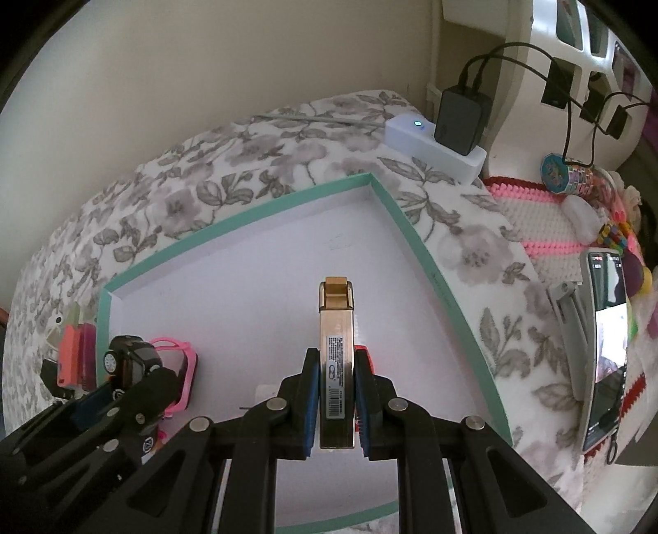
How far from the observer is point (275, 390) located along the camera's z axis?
0.14 m

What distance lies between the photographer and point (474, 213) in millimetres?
204

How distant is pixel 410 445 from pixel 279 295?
0.474ft

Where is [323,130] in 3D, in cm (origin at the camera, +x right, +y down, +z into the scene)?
(-1.3, -20.5, 28.0)

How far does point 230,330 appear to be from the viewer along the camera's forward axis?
0.575 ft

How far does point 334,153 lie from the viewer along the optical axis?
0.830 feet

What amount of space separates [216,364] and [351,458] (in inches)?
4.47

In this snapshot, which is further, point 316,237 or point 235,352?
point 316,237

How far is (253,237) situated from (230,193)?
0.08 m

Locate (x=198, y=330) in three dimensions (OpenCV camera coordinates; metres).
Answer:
(-0.106, 0.032, 0.177)

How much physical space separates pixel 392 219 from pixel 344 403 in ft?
0.47

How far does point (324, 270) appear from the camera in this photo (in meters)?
0.19

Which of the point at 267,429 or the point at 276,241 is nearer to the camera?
the point at 267,429

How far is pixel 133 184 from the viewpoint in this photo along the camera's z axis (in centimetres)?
30.2

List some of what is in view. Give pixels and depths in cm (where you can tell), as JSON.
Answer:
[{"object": "gold rectangular lighter", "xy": [336, 362], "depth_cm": 10.5}, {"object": "tray", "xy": [263, 217], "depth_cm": 19.7}, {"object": "phone", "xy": [605, 345]}]

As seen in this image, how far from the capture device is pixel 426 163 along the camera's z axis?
0.777 feet

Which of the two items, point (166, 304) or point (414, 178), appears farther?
point (414, 178)

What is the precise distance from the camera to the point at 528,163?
0.21 m
